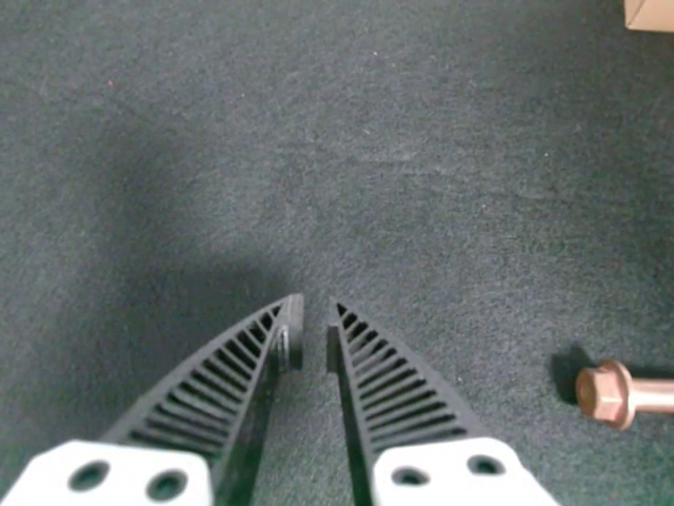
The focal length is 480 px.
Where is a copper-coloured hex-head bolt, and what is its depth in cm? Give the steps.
Location: (606, 392)
Edges: (614, 427), (631, 375)
Span in pixels = sqrt((631 - 614)^2 + (427 - 375)^2) = 55 px
Actual span: about 1.6 cm
Depth = focal length * actual span / span in pixels = 480 * 1.6 / 55 = 14.0 cm
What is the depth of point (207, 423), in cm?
8.5
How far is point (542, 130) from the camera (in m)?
0.186
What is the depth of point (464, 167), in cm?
18.2
